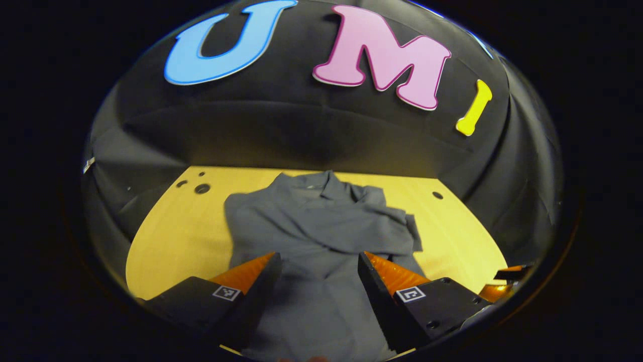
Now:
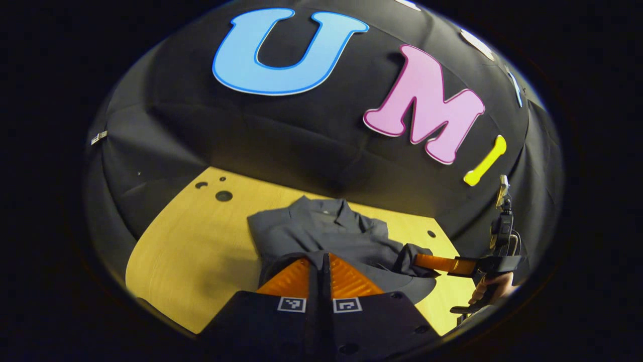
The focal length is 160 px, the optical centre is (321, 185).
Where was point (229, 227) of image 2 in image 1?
[206, 216]
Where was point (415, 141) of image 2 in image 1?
[382, 87]
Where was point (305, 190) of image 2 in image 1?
[288, 168]
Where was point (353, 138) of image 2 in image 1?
[311, 96]
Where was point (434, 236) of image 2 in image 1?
[441, 197]
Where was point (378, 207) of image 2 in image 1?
[371, 173]
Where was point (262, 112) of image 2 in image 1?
[215, 97]
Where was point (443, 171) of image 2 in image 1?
[429, 119]
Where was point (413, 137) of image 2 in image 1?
[378, 83]
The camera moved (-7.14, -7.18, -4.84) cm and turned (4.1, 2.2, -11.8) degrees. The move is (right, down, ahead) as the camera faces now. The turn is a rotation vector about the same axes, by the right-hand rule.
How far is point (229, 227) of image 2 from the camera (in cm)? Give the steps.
In image 1: (206, 216)
Lens distortion: too large to triangulate
Estimated depth ≈ 34.0 cm
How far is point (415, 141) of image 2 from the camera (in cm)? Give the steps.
In image 1: (382, 87)
Lens distortion: too large to triangulate
Estimated depth ≈ 37.7 cm
